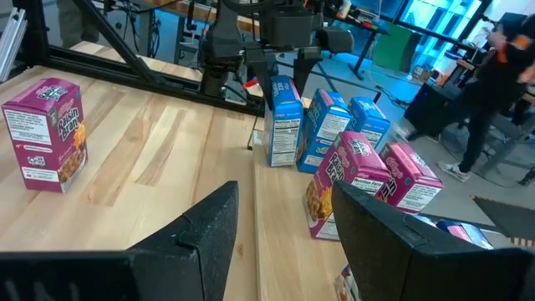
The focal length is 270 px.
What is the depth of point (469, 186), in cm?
238.9
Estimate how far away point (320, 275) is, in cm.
30.7
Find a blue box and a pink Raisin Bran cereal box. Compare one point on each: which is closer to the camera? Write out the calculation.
Blue box: at (370, 122), depth ≈ 40.8 cm
Pink Raisin Bran cereal box: at (43, 114), depth ≈ 28.0 cm
Compare the depths: 28.0 < 40.8
Closer to the camera: pink Raisin Bran cereal box
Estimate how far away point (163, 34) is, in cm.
218.0
